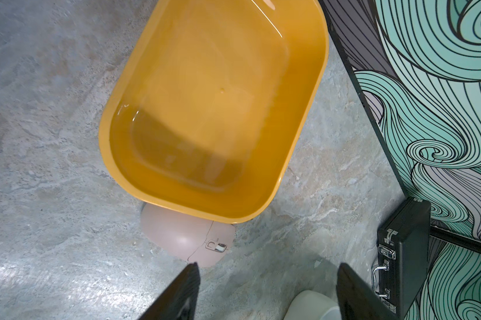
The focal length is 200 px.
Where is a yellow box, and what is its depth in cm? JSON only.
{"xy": [215, 102], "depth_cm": 23.0}
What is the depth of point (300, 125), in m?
0.227
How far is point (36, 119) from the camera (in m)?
0.154
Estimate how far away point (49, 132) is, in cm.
15.8
